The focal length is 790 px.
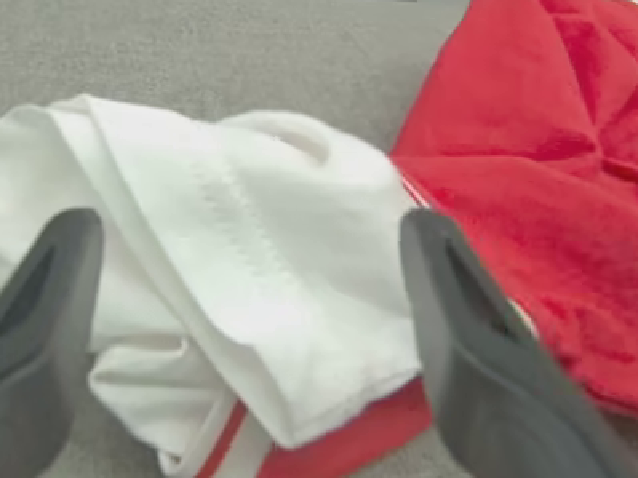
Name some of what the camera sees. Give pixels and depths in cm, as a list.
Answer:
- sleeve (226, 269): 14.1 cm

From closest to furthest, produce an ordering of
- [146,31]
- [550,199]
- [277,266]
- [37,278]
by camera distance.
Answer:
1. [37,278]
2. [277,266]
3. [550,199]
4. [146,31]

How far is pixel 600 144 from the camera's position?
0.720ft

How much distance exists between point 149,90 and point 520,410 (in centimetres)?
20.3

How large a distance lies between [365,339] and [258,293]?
0.074 ft

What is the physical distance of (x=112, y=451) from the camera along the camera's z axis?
0.159m

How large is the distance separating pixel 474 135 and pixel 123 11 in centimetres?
15.8

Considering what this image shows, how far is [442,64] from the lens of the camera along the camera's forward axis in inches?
8.94

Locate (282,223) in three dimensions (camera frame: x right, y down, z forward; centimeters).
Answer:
(-0.7, -0.3, 14.6)

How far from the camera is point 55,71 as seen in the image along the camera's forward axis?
0.253 m

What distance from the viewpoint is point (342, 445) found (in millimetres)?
159

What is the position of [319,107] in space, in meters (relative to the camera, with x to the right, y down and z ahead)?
(0.000, -0.044, 0.264)

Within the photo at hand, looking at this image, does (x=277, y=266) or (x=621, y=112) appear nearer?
(x=277, y=266)

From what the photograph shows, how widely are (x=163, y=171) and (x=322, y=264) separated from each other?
0.112 ft

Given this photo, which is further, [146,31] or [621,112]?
[146,31]

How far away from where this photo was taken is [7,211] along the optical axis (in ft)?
0.508

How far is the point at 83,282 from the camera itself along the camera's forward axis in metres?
0.091

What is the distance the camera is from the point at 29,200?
15.4cm
